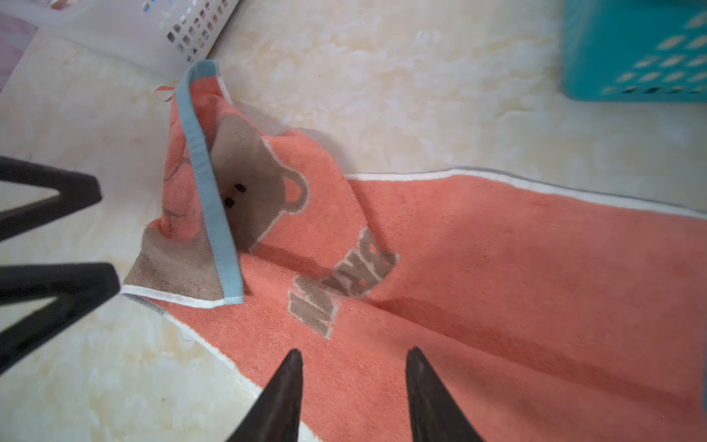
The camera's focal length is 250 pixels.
required gripper move to reach the teal basket near [634, 45]:
Right: 0.141 m, then up: 0.105 m, then forward: 0.082 m.
required gripper move to reach the white perforated basket near [163, 34]:
Left: 0.171 m, then up: 0.129 m, then forward: 0.218 m.
required gripper move to reach the white edging near [600, 198]:
Right: 0.164 m, then up: 0.027 m, then forward: 0.086 m.
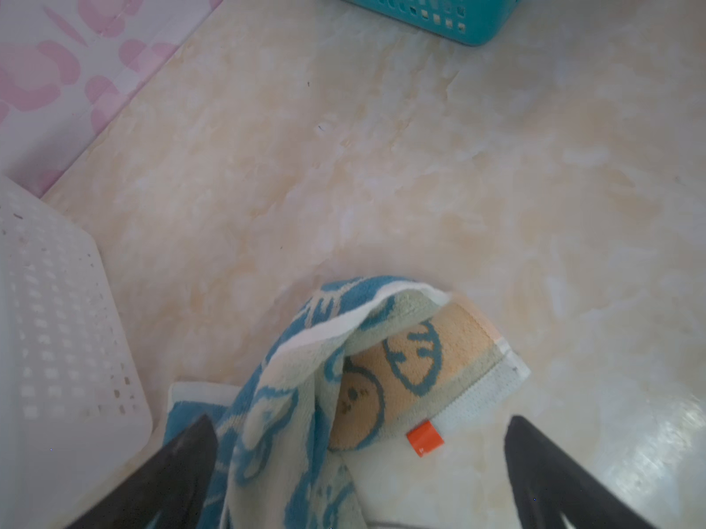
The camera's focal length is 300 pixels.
required gripper move to reach the orange tag near [425, 439]:
Right: 0.039 m, then down: 0.066 m, then forward: 0.043 m.
required gripper move to reach the teal basket near [466, 20]:
Right: 0.079 m, then up: 0.137 m, then forward: 0.193 m.
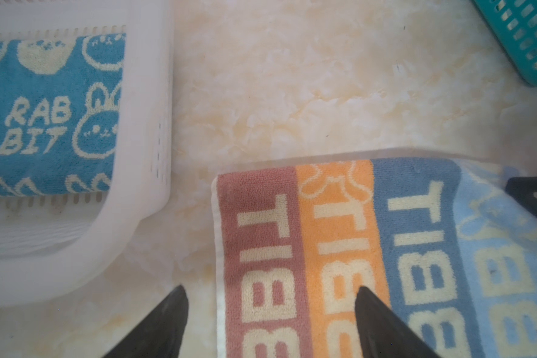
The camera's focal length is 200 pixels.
required gripper move to reach the lettered towel near [53, 82]:
Left: 0.182 m, then up: 0.080 m, then forward: 0.131 m.
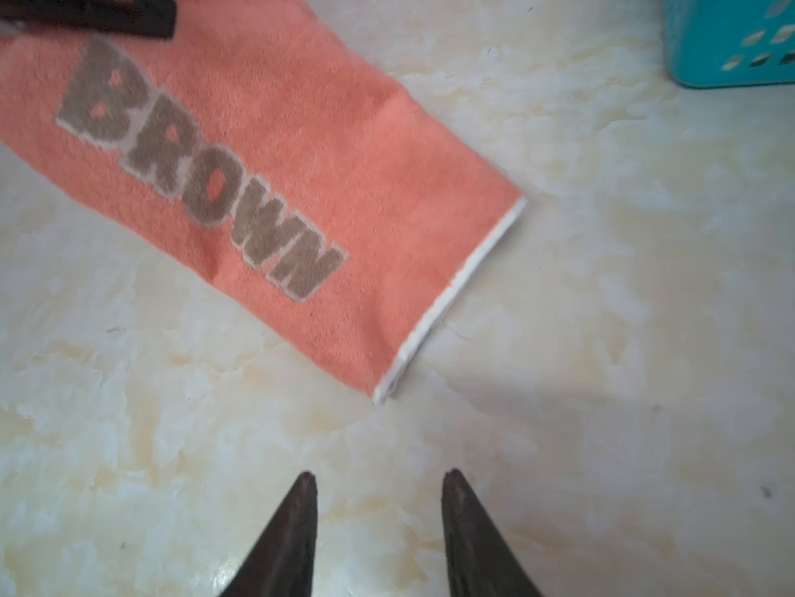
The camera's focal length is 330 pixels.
required gripper move to reach the teal basket near [734, 42]:
Right: 0.170 m, then up: 0.117 m, then forward: 0.126 m.
